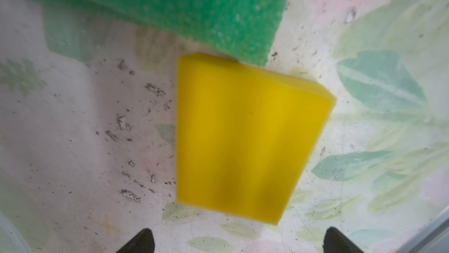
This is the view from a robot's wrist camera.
### For which would a laser rangefinder at the camera measure a shorter light flight time: the green-topped sponge at x=185, y=12 or the plain yellow sponge at x=247, y=139?
the green-topped sponge

### Which of the green-topped sponge at x=185, y=12 or the plain yellow sponge at x=247, y=139 would a ball rolled straight from the camera at constant speed hit first, if aimed at each in turn?
the green-topped sponge

